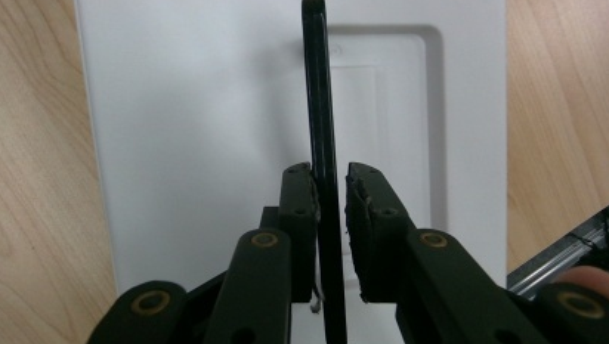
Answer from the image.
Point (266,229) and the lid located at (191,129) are 67 mm apart.
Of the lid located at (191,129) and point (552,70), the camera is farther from point (552,70).
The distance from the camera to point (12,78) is 133 mm.
